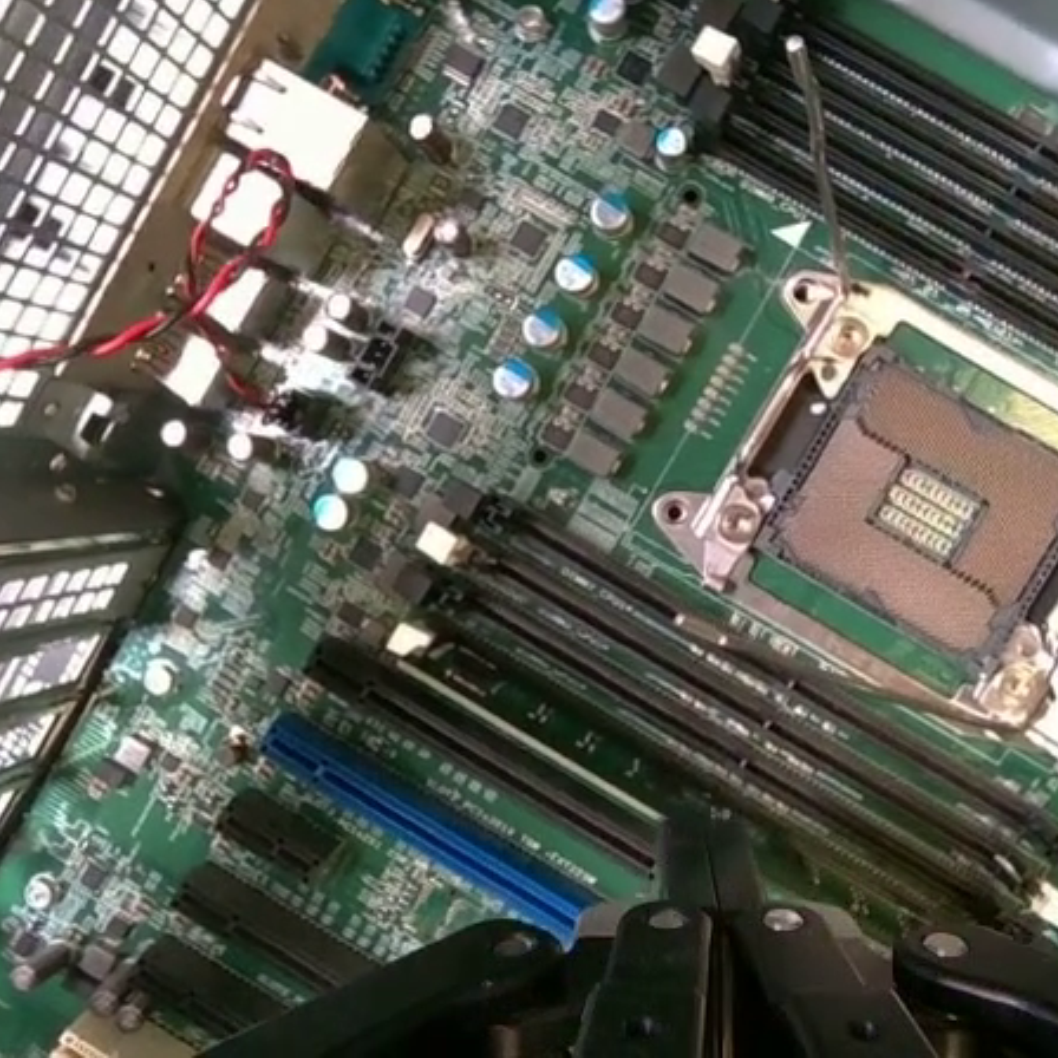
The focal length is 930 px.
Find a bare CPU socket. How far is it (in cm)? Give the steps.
Location: (908, 492)
Edges: (813, 444), (1046, 580)
Size in the image = sqrt((1046 - 813)^2 + (580 - 444)^2) = 270 px
Actual size: about 5.8 cm
Depth = focal length * actual size / size in the image = 930 * 5.8 / 270 = 20.0 cm
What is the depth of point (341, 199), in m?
0.19
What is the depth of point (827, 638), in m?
0.20
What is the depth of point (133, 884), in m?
0.22
